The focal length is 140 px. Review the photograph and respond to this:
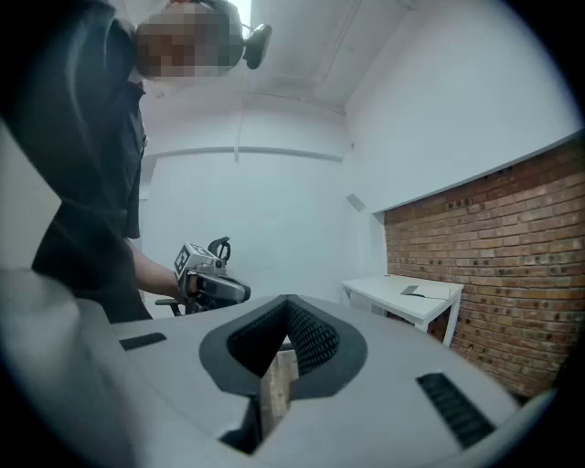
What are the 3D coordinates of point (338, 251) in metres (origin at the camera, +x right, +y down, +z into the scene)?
(0.502, 0.244, 1.400)

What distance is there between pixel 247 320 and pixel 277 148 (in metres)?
1.65

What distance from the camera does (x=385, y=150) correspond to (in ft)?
3.65

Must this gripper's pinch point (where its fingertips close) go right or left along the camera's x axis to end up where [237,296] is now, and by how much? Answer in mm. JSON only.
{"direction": "left", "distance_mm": 86}

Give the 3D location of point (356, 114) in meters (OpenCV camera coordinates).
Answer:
(0.873, -1.528, 1.444)

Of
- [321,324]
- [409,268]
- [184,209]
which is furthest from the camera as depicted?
[184,209]

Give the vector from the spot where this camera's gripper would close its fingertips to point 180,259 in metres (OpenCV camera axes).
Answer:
(-0.238, 0.015, 0.150)

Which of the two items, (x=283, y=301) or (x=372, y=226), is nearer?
(x=283, y=301)

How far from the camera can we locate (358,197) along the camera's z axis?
1.41m

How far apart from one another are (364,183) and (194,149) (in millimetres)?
2000

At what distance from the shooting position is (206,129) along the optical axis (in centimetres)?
131.1

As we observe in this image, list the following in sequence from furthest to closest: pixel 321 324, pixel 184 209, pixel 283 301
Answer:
pixel 184 209 → pixel 283 301 → pixel 321 324

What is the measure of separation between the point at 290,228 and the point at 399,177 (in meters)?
1.12

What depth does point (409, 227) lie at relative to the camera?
105.1 cm

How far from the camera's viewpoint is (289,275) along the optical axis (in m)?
1.26

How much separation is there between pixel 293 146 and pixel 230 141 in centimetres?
72.3

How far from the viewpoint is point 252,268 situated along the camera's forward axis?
121.3 cm

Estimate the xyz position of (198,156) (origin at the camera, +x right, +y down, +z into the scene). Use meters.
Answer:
(-1.024, -0.801, 1.276)

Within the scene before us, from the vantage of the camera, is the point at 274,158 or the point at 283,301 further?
the point at 274,158

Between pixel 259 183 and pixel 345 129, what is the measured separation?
4.926 feet

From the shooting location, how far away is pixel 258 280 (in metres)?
1.20

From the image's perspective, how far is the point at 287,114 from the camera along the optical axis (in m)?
1.53

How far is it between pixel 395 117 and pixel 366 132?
1.425ft

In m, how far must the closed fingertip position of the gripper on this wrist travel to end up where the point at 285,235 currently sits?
1.22

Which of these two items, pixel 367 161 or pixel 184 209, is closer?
pixel 184 209

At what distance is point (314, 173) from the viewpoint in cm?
148.8

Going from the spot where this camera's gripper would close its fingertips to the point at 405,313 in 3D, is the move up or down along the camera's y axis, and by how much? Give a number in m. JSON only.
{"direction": "down", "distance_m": 0.366}
